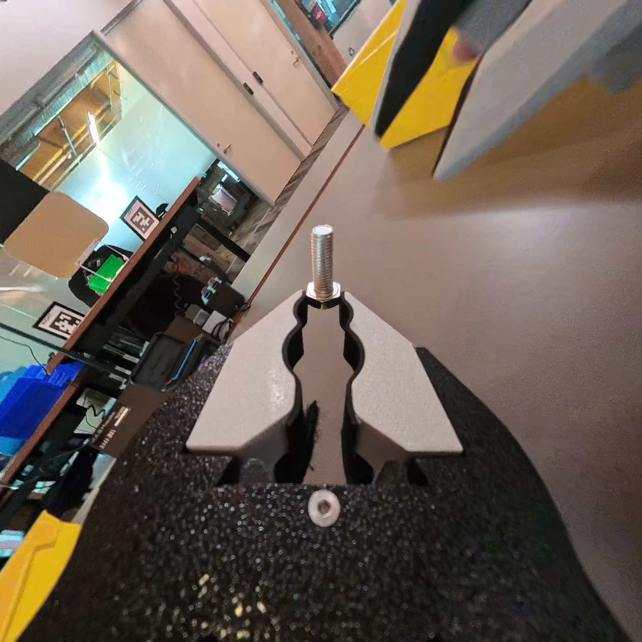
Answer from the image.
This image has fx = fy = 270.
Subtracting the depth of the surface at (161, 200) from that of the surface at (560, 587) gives -10.7 ft.
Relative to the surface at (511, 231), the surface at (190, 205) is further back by 4.6 ft.
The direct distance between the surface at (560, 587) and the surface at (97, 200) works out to 13.4 ft.
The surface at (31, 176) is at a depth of 9.7 ft.
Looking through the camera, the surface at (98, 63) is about 9.6 ft away.
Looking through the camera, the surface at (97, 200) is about 9.8 ft away.
